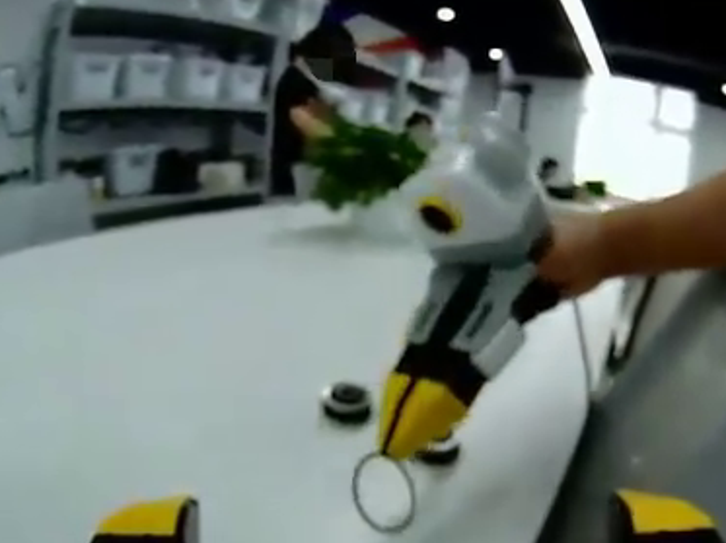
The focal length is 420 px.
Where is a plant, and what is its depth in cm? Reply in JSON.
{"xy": [364, 162], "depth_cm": 90.0}
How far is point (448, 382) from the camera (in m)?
0.213
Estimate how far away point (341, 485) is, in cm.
26.8
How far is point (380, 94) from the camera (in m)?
3.479
